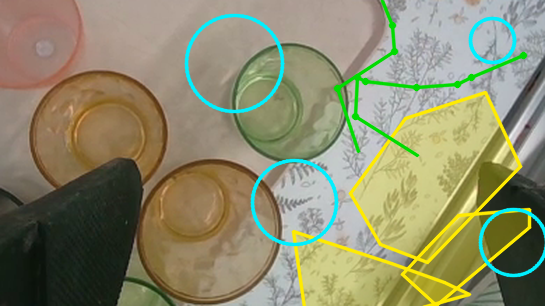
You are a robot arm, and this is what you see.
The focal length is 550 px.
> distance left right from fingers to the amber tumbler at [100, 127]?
About 16.2 cm to the left.
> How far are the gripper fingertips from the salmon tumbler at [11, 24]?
About 34.7 cm.
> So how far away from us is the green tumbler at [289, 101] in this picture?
Maybe 45.2 cm.
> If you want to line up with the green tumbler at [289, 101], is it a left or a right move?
Left for the green tumbler at [289, 101].
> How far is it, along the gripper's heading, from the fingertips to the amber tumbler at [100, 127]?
Approximately 17.8 cm.
